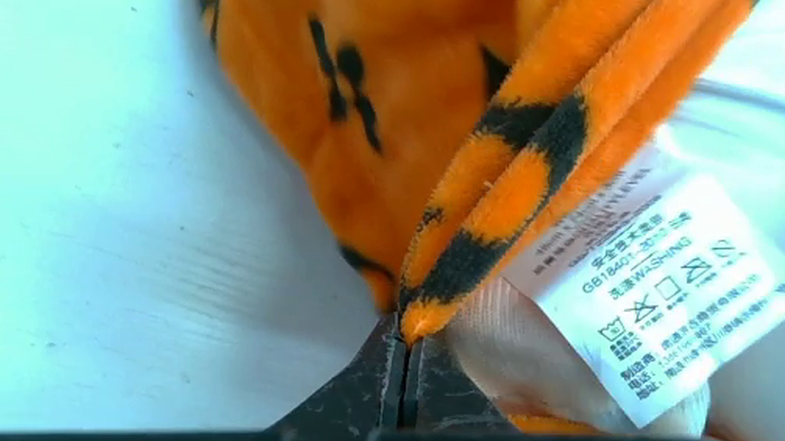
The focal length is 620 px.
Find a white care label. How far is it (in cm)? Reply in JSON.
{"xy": [660, 298], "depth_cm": 14.2}
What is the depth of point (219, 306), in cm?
28.3
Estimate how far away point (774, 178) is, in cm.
15.5
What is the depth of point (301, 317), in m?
0.30
